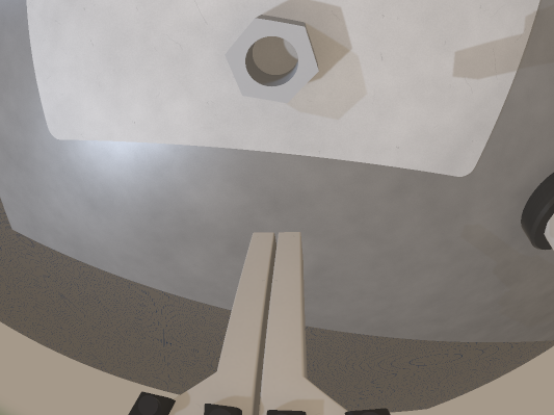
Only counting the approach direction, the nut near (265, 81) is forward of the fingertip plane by 8cm.
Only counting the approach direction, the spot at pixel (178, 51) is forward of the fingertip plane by 9cm.
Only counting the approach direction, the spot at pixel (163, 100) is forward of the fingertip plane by 10cm.
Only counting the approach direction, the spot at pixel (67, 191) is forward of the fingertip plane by 10cm.
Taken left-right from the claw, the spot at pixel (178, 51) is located 6cm left.
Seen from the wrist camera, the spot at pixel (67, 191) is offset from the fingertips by 20cm left.
